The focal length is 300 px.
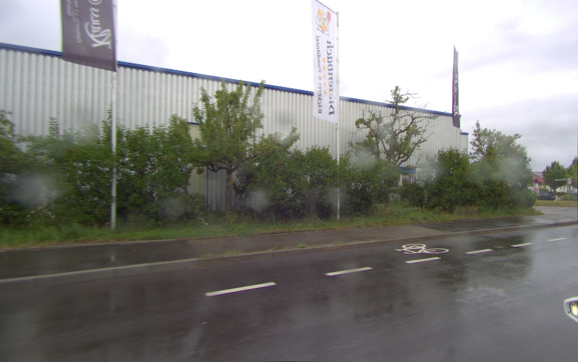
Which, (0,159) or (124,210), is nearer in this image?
(0,159)

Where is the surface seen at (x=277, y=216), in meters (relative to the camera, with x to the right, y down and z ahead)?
(-0.51, 1.18, 10.86)

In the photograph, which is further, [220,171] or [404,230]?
[220,171]

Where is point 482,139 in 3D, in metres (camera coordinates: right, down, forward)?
(18.14, -3.97, 28.17)

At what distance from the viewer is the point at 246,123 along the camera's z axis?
10349 millimetres

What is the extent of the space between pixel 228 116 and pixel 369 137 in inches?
285

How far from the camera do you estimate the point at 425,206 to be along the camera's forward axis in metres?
14.2

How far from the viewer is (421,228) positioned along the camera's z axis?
31.2 feet

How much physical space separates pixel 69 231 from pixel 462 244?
14337mm

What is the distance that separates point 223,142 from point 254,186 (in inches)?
64.7

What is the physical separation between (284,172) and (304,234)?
2434 mm

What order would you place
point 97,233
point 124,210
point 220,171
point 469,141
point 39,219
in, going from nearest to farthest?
1. point 97,233
2. point 39,219
3. point 124,210
4. point 220,171
5. point 469,141

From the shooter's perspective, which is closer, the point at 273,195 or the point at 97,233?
the point at 97,233

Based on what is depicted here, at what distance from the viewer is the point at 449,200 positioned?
15.3m

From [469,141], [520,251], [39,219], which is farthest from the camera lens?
[469,141]

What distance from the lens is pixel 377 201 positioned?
13031 mm

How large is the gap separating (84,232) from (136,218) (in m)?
1.37

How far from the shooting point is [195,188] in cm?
1249

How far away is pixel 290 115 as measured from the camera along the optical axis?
14260 mm

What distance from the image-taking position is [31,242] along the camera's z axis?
6.46 meters

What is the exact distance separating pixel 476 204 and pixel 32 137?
17.4m

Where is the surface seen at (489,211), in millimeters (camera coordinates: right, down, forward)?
(9891, 1322, 14750)

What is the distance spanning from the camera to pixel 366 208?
1271cm
